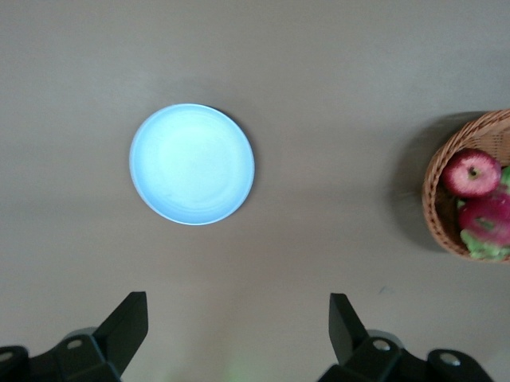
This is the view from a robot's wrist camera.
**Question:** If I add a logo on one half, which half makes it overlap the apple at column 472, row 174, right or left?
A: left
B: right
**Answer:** B

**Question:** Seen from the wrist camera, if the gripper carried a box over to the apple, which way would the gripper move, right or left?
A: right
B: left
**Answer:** A

